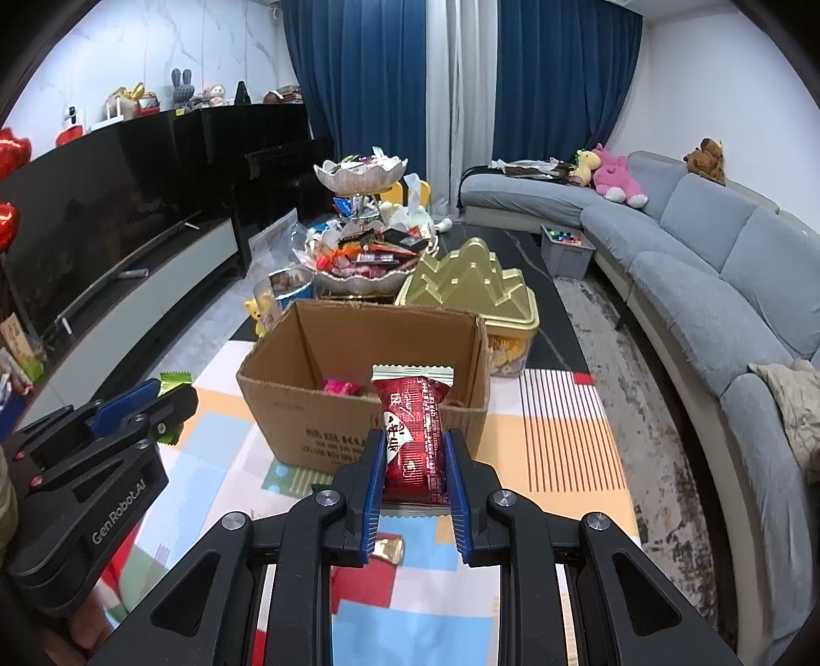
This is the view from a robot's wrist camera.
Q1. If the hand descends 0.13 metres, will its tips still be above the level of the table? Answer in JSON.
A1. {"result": true}

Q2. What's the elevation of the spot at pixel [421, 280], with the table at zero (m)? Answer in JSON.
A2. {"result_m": 0.137}

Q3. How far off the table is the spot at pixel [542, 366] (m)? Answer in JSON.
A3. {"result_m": 0.000}

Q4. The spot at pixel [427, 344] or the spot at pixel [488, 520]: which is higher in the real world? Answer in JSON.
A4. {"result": "spot at pixel [488, 520]"}

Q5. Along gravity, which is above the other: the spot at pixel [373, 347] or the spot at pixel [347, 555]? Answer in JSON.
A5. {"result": "spot at pixel [347, 555]"}

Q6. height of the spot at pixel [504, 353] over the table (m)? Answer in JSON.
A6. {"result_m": 0.047}

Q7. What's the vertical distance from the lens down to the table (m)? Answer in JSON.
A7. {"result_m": 0.347}

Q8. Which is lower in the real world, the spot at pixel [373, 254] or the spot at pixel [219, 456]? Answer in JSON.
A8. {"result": "spot at pixel [219, 456]"}

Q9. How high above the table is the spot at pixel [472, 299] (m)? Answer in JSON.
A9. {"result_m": 0.125}

